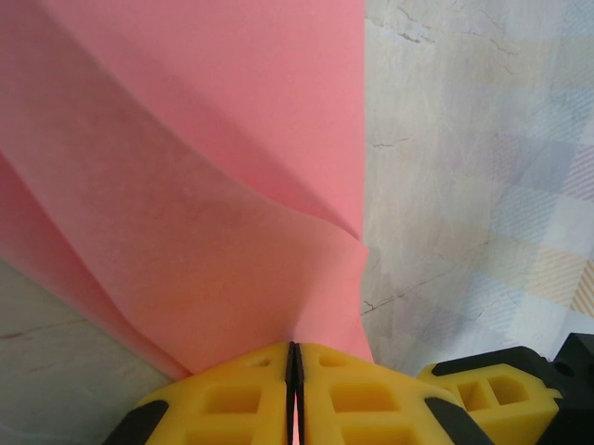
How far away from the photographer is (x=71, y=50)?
46 millimetres

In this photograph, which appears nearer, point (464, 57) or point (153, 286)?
point (153, 286)

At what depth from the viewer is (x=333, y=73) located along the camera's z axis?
7.7 centimetres

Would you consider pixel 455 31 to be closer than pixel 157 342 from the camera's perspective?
No

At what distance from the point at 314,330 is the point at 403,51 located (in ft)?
0.249

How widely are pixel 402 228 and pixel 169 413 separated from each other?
0.086 meters

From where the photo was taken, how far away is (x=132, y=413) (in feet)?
0.197

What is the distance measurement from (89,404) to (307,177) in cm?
6.0

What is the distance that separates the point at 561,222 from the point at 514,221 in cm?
14.1

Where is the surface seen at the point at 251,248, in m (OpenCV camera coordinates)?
(-0.008, 0.005, 0.076)

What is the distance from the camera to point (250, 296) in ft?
0.261

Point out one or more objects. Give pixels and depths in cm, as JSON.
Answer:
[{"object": "paper", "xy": [186, 185], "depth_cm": 6.3}]

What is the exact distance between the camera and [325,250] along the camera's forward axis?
0.091 metres

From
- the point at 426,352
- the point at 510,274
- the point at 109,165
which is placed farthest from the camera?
the point at 510,274

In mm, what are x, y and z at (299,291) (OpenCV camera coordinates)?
(2, 17, 89)

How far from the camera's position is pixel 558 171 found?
0.798 ft

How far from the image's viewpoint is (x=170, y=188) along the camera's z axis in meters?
0.061

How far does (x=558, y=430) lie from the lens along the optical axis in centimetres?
11.8
